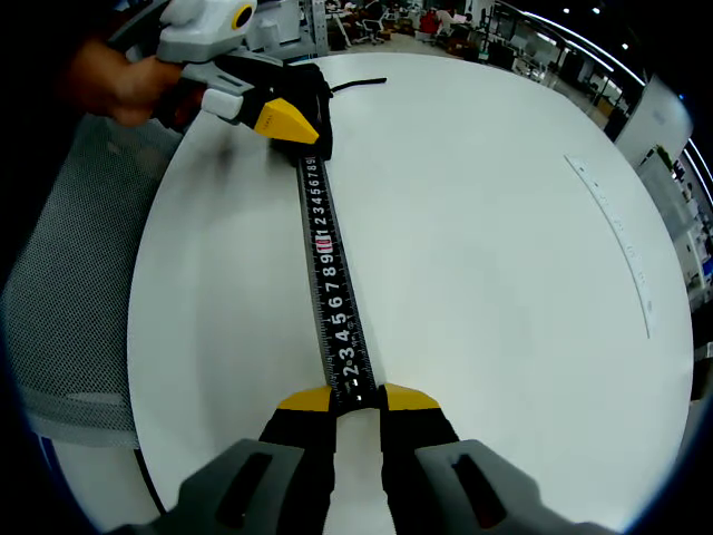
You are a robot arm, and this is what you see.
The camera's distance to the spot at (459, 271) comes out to 151 millimetres.
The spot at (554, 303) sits 139 millimetres from the camera.
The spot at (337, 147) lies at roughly 204 millimetres from the camera.
